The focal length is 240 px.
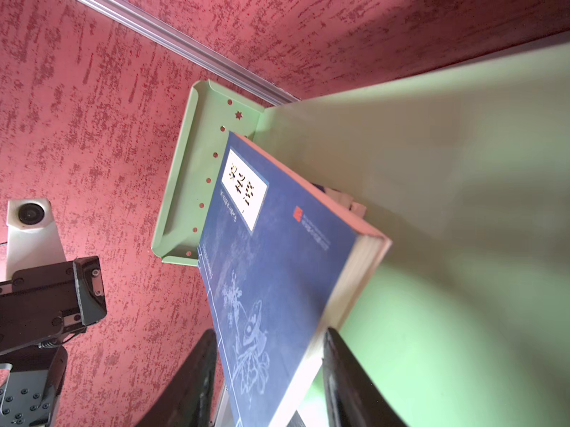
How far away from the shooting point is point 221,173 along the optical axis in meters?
0.226

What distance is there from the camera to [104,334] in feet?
1.900

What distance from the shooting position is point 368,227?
0.092 meters

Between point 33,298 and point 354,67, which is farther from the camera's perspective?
point 354,67

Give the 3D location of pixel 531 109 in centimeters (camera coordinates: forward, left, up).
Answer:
(9.5, -8.9, 3.6)

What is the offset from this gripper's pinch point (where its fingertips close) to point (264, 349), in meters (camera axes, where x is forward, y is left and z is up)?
(0.026, 0.003, -0.015)

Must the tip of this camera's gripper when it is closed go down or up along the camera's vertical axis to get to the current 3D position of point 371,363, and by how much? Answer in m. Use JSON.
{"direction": "down", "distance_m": 0.022}

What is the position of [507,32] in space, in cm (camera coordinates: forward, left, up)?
(34.0, -29.4, 22.6)

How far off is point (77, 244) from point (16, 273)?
36.4cm

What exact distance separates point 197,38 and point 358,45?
366 millimetres

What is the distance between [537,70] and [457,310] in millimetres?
89

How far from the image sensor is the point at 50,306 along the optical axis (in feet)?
0.734

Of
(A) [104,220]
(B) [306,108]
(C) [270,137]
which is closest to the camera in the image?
(B) [306,108]

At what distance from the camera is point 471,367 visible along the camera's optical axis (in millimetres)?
96

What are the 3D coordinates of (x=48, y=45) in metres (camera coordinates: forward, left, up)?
(0.433, 0.474, 0.314)

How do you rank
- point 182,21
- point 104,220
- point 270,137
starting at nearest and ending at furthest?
point 270,137 → point 182,21 → point 104,220

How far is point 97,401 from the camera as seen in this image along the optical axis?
1.974ft

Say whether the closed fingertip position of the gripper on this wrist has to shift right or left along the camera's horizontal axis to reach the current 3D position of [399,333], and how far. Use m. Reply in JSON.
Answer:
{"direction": "right", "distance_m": 0.061}

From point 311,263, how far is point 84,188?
2.039 feet

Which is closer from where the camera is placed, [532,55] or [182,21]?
[532,55]

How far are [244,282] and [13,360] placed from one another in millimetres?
326

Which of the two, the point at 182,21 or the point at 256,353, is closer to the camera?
the point at 256,353

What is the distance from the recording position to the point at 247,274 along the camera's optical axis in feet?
0.492

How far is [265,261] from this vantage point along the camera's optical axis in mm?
133

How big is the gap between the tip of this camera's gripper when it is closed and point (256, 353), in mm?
39

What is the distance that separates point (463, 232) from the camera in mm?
105

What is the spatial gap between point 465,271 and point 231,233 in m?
0.139
